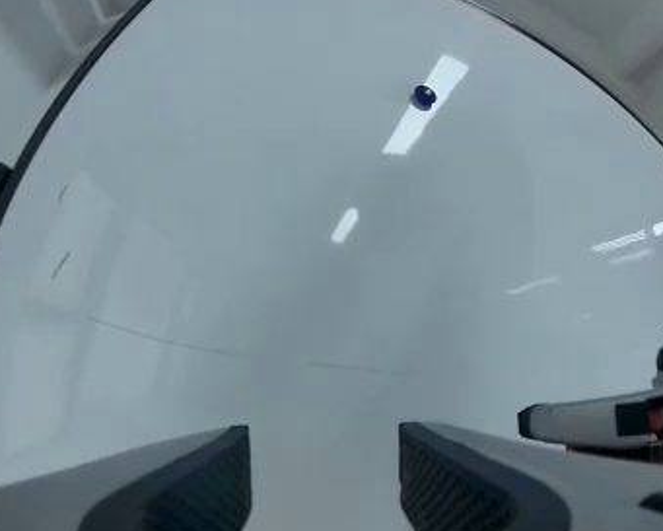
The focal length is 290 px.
The distance between the lens and the surface at (65, 269) is twenty-one centimetres.
From the viewpoint, the surface at (588, 368) is farther than the surface at (358, 329) by approximately four centimetres.
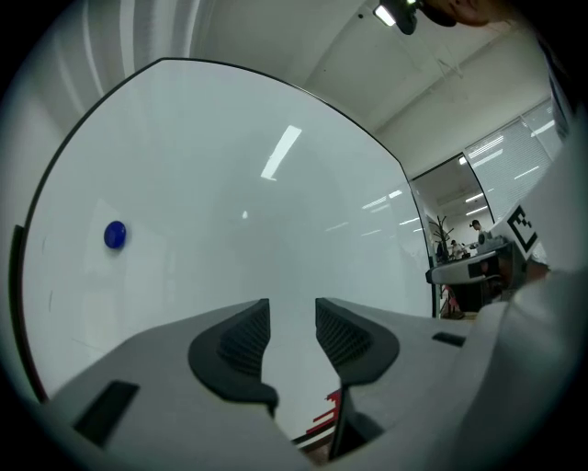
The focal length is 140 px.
The distance between the lens and the surface at (278, 255) is eighteen centimetres.
From the viewpoint, the surface at (332, 281) is farther than the surface at (283, 352) by approximately six centimetres.
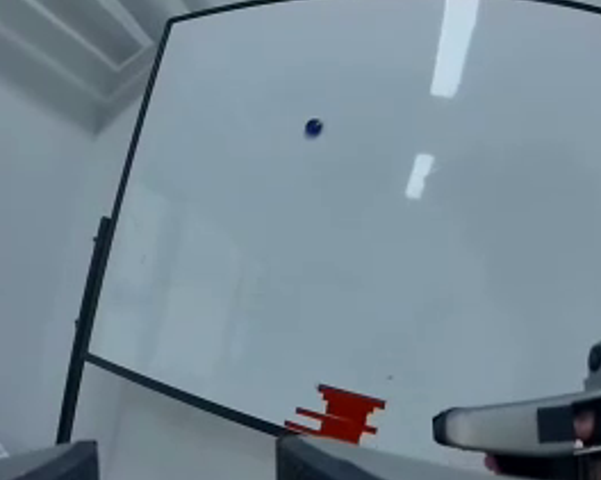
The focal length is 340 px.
The distance between the lens and the surface at (83, 337) is sixty-three centimetres.
From the viewpoint, the surface at (76, 144) is farther than the surface at (33, 365) by approximately nineteen centimetres.
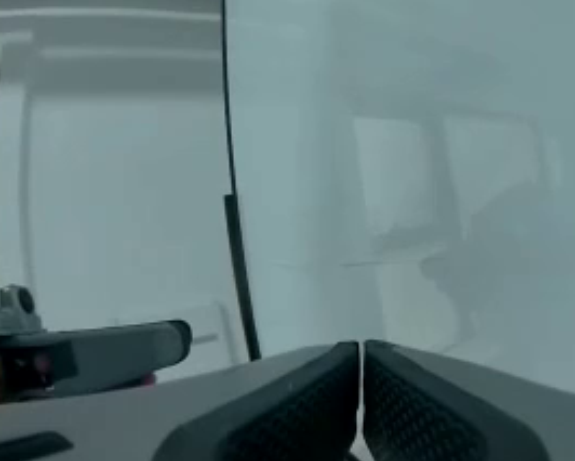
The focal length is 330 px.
The distance between the lens and the surface at (206, 59) is one hundred eighteen centimetres.
From the viewpoint, the surface at (197, 278) is farther than the surface at (539, 46) by approximately one hundred six centimetres.
